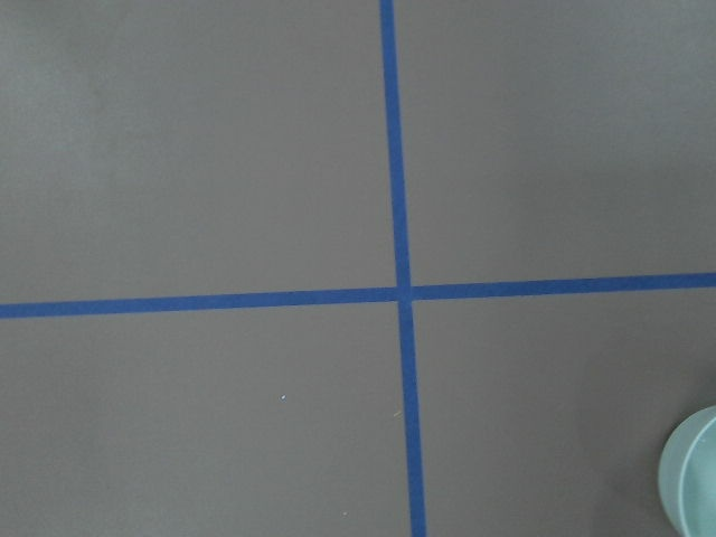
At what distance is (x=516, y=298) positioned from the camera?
360 mm

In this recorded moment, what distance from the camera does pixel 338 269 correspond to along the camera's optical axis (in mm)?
366

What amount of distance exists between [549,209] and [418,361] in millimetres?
141

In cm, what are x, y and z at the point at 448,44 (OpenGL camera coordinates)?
(6.6, 16.5, -37.8)

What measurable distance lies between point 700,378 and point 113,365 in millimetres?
404

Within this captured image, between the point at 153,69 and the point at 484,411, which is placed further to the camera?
the point at 153,69

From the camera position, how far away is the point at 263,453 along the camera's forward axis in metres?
0.355

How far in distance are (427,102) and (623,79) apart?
0.463ft

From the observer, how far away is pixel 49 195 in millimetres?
377

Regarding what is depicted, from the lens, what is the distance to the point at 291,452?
0.355 metres

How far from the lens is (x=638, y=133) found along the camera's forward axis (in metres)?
0.367

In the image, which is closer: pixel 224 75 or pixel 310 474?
pixel 310 474

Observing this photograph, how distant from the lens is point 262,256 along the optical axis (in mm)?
368

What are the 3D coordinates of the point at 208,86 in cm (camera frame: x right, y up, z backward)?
(-10.9, 13.5, -38.1)

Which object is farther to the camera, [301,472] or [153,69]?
[153,69]

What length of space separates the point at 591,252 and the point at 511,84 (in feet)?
0.434

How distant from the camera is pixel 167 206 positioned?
37.4cm

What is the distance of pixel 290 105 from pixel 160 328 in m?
0.184

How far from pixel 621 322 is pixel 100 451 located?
37.0 centimetres

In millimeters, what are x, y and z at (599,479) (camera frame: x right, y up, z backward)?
(161, -140, -347)

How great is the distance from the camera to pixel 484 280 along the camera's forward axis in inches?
14.23
